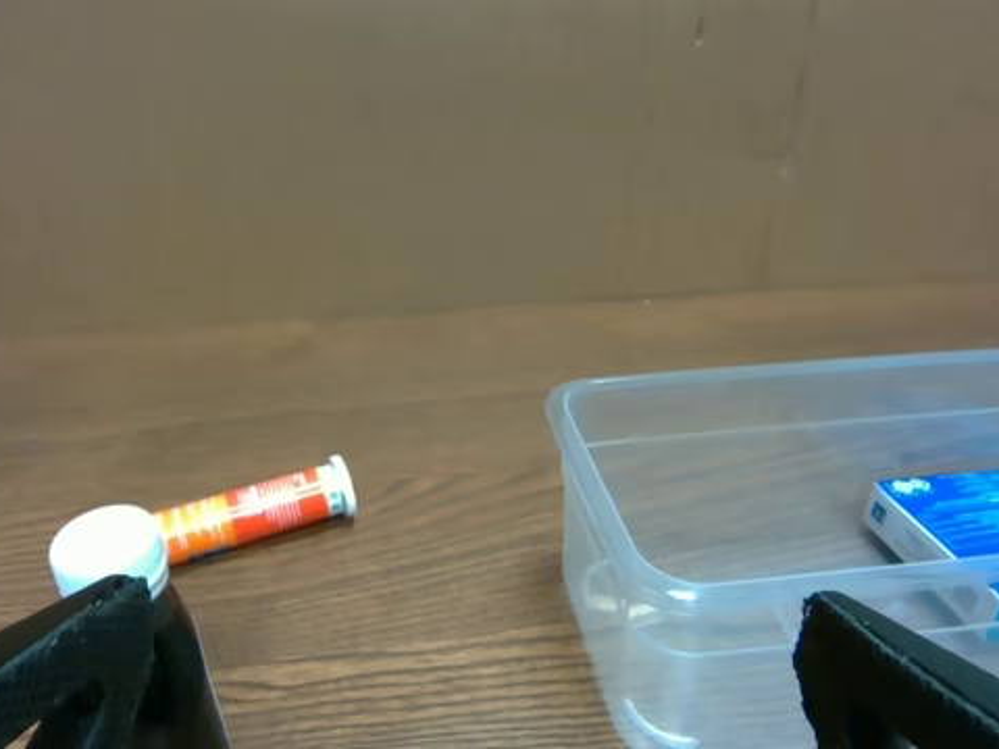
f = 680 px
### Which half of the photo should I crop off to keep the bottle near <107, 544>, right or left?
right

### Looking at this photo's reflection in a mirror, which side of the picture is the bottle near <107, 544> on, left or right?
right

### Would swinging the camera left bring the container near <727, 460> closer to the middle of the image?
no

